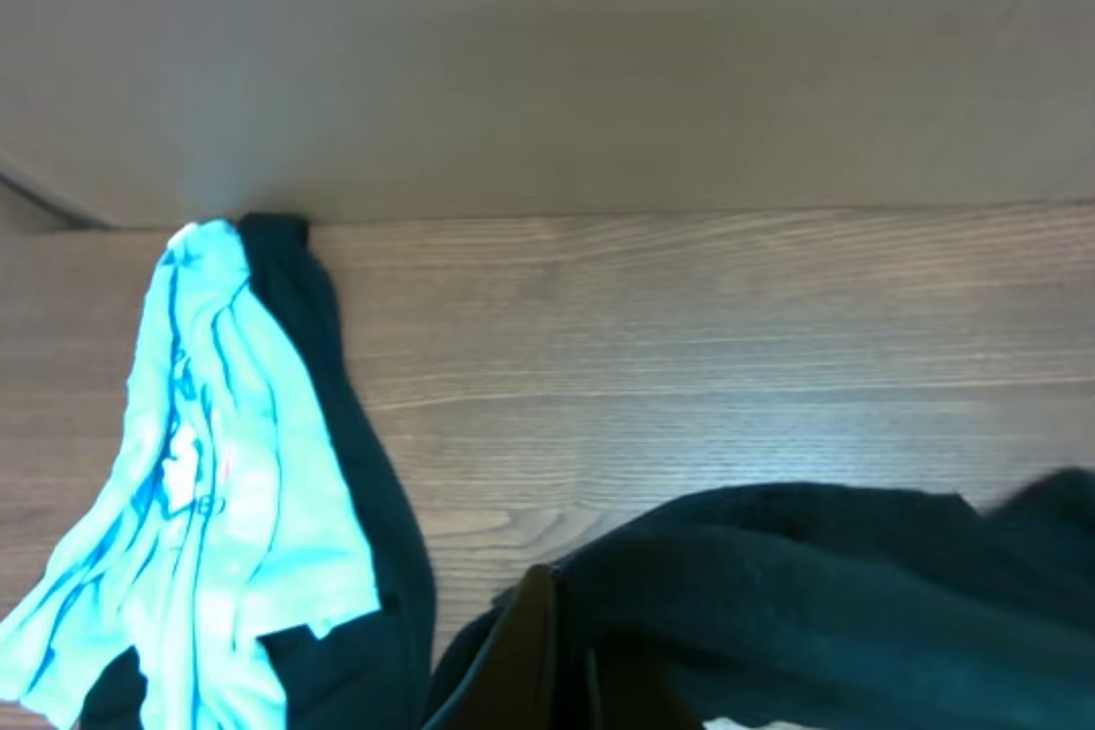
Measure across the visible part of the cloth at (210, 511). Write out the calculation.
Physical span: about 20.7 cm
Opposite edges: (115, 465), (376, 591)
Span in pixels = sqrt((376 - 115)^2 + (591 - 465)^2) = 290 px
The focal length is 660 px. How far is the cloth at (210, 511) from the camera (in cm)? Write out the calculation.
Depth = focal length * physical span / span in pixels = 660 * 20.7 / 290 = 47.1 cm
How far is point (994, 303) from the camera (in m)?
0.518
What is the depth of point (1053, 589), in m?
0.431
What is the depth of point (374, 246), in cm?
57.7
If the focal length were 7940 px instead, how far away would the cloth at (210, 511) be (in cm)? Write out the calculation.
Depth = focal length * physical span / span in pixels = 7940 * 20.7 / 290 = 566.8 cm
